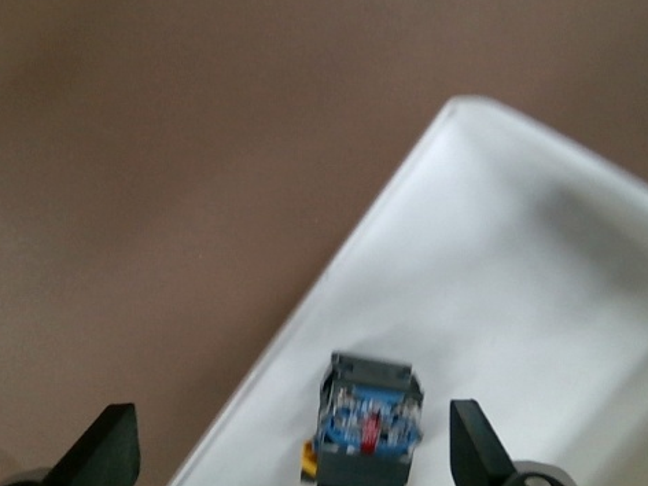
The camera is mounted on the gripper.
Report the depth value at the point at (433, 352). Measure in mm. 225mm
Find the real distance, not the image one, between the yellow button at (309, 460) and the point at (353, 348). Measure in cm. 5cm
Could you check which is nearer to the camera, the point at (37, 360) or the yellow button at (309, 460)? the yellow button at (309, 460)
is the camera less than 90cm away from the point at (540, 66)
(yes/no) yes
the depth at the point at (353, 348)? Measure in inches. 9in
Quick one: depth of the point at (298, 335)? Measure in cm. 21cm
